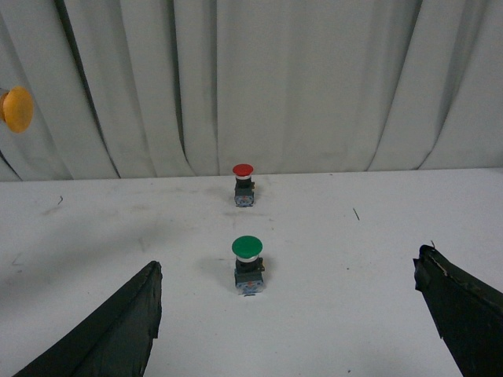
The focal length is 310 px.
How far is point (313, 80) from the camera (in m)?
0.579
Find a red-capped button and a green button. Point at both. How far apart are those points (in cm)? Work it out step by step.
Red-capped button: pixel (244, 169), depth ~ 57.6 cm
Green button: pixel (247, 247), depth ~ 39.2 cm
Offset across the image ~ 11.1 cm
Depth offset = 57.6 - 39.2 = 18.4 cm
Distance = sqrt(offset across the image**2 + depth offset**2) = sqrt(11.1**2 + 18.4**2) = 21.5 cm
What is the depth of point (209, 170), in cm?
70.7
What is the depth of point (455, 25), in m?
0.522
